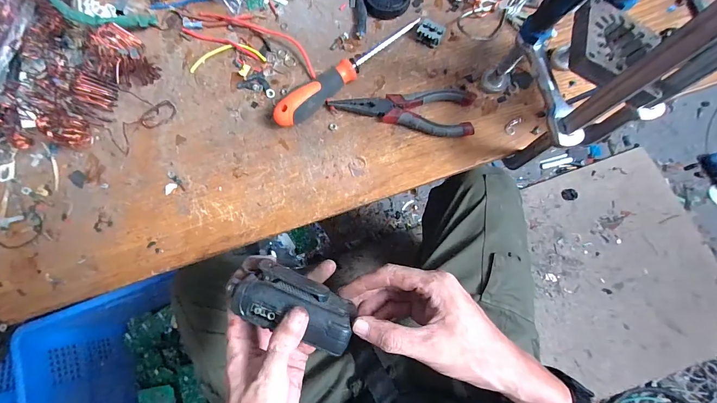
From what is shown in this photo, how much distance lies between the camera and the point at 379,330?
0.800ft

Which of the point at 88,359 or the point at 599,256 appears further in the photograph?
the point at 599,256

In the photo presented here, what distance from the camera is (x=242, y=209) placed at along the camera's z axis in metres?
0.357

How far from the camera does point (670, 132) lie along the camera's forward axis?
105.1cm

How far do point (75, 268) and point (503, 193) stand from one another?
564 mm

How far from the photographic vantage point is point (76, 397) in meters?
0.782

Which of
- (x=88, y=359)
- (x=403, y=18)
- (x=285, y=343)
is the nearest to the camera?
(x=285, y=343)

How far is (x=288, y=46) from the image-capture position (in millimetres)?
387

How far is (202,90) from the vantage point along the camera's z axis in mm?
389

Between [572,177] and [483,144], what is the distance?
0.866 m

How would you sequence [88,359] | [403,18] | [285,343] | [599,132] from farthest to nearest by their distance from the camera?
[88,359] → [403,18] → [599,132] → [285,343]

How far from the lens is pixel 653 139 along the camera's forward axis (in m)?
1.072

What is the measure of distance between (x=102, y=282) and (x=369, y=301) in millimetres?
297

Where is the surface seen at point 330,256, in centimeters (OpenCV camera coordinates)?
(-9.2, 18.1, 106.0)

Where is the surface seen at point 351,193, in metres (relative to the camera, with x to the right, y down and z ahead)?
(-0.007, -0.009, 0.352)

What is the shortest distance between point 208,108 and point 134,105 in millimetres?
93

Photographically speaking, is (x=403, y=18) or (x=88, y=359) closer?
(x=403, y=18)

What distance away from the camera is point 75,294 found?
0.356m

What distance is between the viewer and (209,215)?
360mm

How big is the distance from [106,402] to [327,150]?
3.187 feet

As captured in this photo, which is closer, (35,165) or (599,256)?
(35,165)

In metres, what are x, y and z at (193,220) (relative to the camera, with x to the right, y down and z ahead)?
(-0.184, 0.022, 0.361)

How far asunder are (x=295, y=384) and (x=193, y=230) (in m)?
0.195
